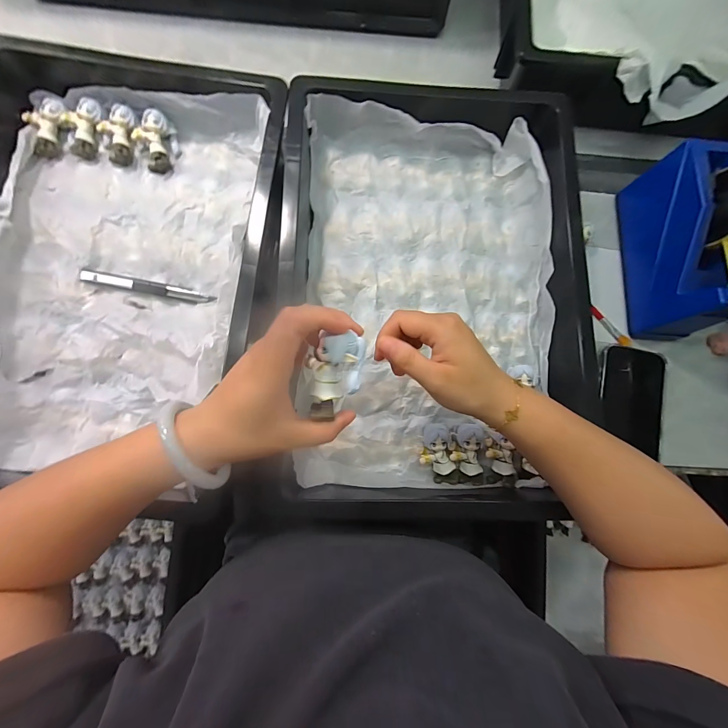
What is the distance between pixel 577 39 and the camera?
43.0 centimetres

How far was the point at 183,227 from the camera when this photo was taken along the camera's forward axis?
1.187ft

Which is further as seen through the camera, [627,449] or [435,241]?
[435,241]

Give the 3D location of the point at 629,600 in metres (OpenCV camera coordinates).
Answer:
(0.198, 0.177, 0.240)

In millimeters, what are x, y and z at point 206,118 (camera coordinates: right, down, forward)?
(-180, -281, 368)

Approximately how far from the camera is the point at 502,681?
0.587ft

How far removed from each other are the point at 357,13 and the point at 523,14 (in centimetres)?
21.3

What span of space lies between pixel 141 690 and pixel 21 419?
0.298 meters

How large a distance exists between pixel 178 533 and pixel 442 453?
521 millimetres

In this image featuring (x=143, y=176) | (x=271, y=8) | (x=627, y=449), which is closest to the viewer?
(x=627, y=449)

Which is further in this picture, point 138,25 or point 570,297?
point 138,25

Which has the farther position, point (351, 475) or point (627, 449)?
point (351, 475)

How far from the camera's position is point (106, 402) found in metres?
0.329

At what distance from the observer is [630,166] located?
435 millimetres

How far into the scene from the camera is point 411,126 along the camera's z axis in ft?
1.191

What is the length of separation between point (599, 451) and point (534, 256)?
0.771 ft

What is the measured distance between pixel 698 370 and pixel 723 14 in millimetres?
506

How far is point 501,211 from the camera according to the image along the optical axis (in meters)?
0.399

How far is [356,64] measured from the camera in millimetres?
454

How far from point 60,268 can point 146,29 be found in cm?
36.9

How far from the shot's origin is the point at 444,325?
0.229m

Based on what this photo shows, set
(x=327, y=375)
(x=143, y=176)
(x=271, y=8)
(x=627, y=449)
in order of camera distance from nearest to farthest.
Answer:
1. (x=327, y=375)
2. (x=627, y=449)
3. (x=143, y=176)
4. (x=271, y=8)

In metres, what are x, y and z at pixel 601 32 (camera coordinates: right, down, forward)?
(0.320, -0.447, 0.434)
